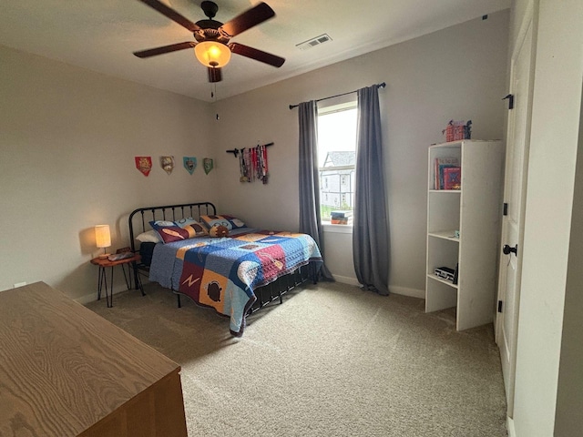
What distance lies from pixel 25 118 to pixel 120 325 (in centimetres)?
227

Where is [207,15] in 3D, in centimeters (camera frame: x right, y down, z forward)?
(-65, -156, 209)

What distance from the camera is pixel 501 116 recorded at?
2.36 metres

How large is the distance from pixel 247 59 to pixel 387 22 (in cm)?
149

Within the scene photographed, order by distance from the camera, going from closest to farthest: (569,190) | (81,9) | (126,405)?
(126,405)
(569,190)
(81,9)

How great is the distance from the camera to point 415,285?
2959mm

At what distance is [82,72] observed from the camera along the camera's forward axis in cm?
308

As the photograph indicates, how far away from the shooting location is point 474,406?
1.53 meters

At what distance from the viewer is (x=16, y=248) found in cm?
271

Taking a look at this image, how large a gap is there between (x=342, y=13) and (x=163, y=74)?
2243mm

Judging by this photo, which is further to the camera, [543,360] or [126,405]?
[543,360]

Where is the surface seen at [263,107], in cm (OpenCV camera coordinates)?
(-39, -157, 387)

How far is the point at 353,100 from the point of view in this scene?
3102 millimetres

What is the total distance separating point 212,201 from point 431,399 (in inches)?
153

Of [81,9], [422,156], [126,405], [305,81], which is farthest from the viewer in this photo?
[305,81]

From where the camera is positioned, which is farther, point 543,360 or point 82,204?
point 82,204

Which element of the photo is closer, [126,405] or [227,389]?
[126,405]

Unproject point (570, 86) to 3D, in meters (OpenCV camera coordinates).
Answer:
(0.74, -0.35, 0.72)

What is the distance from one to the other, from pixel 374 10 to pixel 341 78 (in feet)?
2.98

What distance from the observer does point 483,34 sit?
237 cm

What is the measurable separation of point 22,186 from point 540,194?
3.99 metres

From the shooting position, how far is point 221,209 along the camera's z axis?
463cm

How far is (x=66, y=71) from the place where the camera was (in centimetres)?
297
